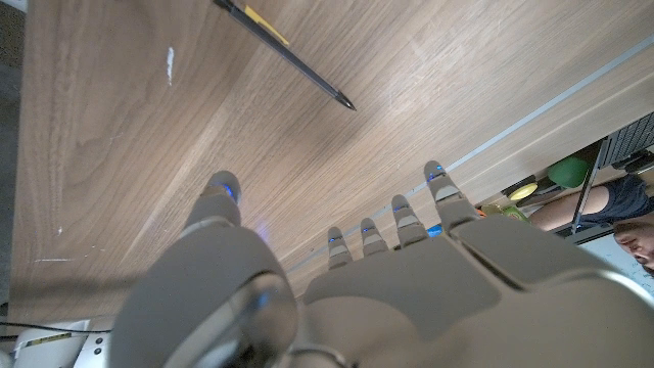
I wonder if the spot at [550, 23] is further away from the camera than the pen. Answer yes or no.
yes
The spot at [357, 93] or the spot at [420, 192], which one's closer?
the spot at [357, 93]
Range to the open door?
no open door visible
